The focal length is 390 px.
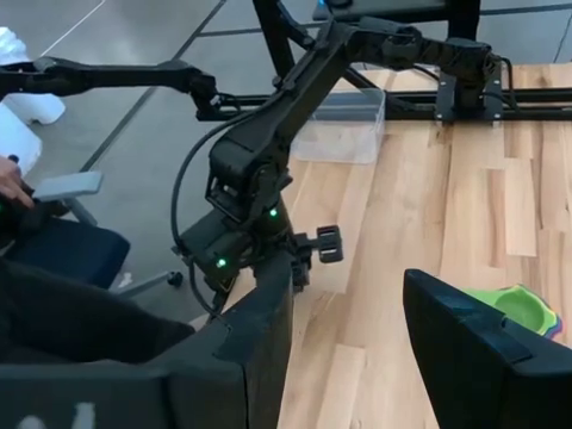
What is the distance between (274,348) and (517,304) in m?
0.489

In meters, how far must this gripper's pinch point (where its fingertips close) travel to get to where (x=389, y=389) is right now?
0.460

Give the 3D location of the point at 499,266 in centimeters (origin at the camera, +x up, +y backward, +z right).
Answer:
(-7.8, -55.6, 32.4)

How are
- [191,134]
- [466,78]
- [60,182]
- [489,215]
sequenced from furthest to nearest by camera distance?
1. [191,134]
2. [60,182]
3. [466,78]
4. [489,215]

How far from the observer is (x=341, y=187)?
737 mm

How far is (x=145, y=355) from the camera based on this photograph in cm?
66.4

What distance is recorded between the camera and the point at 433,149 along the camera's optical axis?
0.733 meters

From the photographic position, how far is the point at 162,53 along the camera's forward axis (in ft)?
10.930

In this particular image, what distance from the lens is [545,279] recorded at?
0.525m

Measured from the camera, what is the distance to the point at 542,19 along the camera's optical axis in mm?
2369

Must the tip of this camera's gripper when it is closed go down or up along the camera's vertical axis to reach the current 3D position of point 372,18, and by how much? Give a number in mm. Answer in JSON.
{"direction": "up", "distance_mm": 271}

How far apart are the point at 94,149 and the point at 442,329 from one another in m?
2.952

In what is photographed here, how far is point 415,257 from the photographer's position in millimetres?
604

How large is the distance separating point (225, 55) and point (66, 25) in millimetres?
2161

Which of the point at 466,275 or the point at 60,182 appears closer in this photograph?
the point at 466,275

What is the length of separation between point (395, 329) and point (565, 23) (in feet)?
9.010

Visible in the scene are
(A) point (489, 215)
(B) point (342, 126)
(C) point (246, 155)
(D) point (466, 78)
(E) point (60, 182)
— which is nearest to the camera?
(C) point (246, 155)

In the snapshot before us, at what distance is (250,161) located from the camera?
0.405 meters

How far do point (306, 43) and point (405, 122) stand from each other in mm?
259

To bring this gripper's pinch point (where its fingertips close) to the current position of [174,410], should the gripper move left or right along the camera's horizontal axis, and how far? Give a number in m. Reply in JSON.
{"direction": "left", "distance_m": 0.029}

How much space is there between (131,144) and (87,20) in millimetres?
2541

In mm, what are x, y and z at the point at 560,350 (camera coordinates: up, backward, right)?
(-23, -60, 46)

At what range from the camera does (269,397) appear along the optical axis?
0.078 m

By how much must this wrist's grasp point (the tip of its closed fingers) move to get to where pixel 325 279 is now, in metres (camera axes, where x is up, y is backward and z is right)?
(-0.087, -0.518, 0.047)

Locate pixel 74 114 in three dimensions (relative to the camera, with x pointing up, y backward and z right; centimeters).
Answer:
(75.6, -305.2, -159.7)

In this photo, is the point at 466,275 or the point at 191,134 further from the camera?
the point at 191,134

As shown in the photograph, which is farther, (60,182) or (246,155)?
(60,182)
